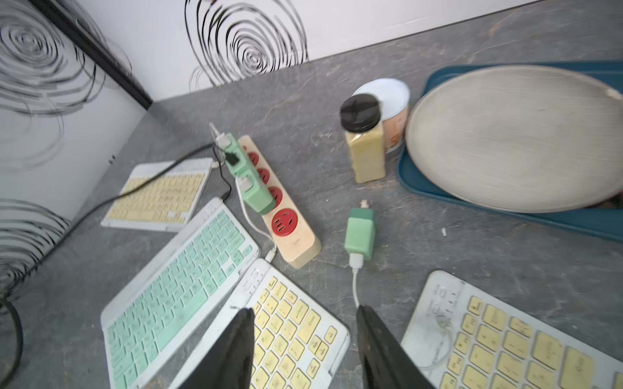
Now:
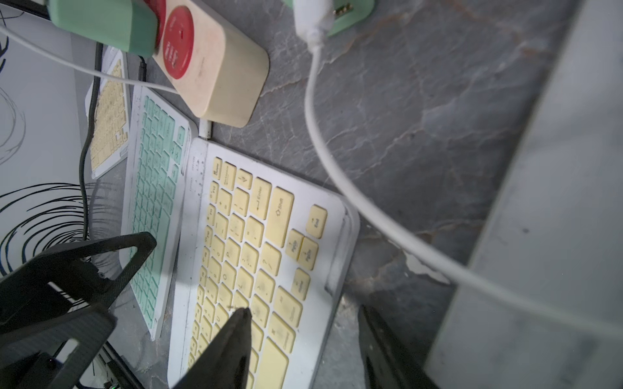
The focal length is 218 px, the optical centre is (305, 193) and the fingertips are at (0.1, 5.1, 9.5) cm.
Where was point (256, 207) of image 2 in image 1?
[295, 315]
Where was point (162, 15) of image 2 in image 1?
[277, 202]
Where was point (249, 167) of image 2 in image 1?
[296, 292]
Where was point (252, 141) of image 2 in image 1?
[300, 278]
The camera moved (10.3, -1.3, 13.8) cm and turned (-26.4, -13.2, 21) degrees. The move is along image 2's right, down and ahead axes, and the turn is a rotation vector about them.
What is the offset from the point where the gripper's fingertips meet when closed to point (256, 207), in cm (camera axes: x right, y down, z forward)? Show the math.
In image 1: (295, 315)
Lens distortion: small
Corrected for the turn = (295, 315) rotated by (26.4, 13.2, -21) degrees = (367, 195)
Disparity in x = 367 − 256 = 111 px
Pixels from centre = 367 − 305 = 62 px
Depth = (focal length × move right − pixels from centre × move ahead) ÷ disparity = (218 × 10.3 − 62 × 13.8) ÷ 111 = (2245.4 − 855.6) ÷ 111 = 1389.8 ÷ 111 = 12.5 cm
Right of the camera = (x − centre x) × depth ÷ focal length = (256 − 305) × 12.5 ÷ 218 = -2.8 cm
Down from the camera = (y − centre y) × depth ÷ focal length = (207 − 193) × 12.5 ÷ 218 = 0.8 cm
Offset = (right, down, depth) − fingertips = (-2.8, 0.8, 12.5) − (0.1, 5.1, 9.5) = (-2.9, -4.3, 3.0) cm
Would the fingertips close on that exact spot? no
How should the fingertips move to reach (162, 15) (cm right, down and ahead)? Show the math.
In image 1: (277, 202)
Lens distortion: small
Corrected for the turn = (277, 202) rotated by (26.4, 13.2, -21) degrees = (313, 99)
Disparity in x = 313 − 162 = 151 px
Pixels from centre = 313 − 305 = 8 px
Depth = (focal length × move right − pixels from centre × move ahead) ÷ disparity = (218 × 10.3 − 8 × 13.8) ÷ 151 = (2245.4 − 110.4) ÷ 151 = 2135 ÷ 151 = 14.1 cm
Right of the camera ≈ -9.2 cm
Down from the camera ≈ -10.8 cm
Offset = (right, down, depth) − fingertips = (-9.2, -10.8, 14.1) − (0.1, 5.1, 9.5) = (-9.3, -15.9, 4.6) cm
Would the fingertips close on that exact spot? no
